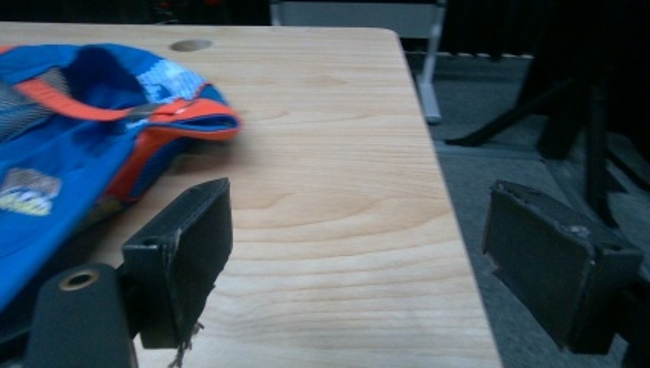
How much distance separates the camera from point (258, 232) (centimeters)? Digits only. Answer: 16.9
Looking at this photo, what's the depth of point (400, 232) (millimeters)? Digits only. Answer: 169
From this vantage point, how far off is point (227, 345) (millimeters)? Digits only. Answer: 125
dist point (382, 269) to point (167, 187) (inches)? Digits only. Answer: 5.2
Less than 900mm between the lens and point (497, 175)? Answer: nope
